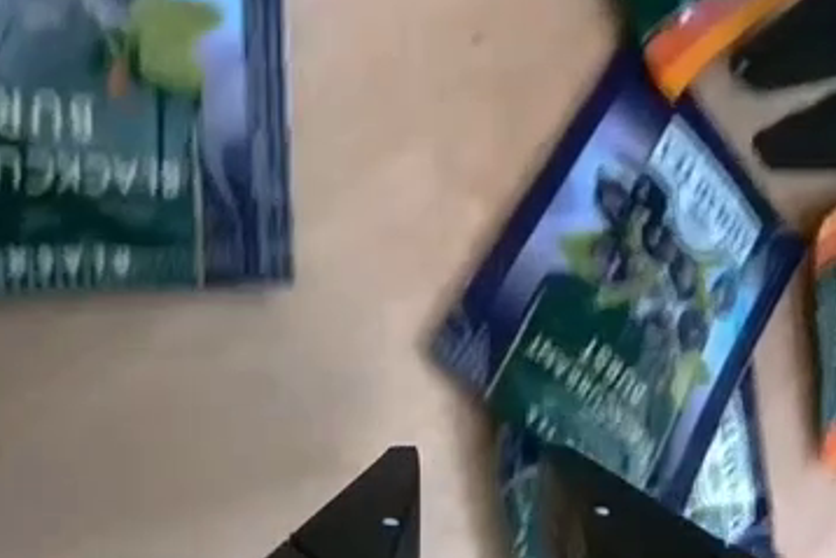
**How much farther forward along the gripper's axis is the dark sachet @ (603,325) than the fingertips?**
3.1 cm from the fingertips.

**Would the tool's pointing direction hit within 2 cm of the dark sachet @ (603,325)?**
No

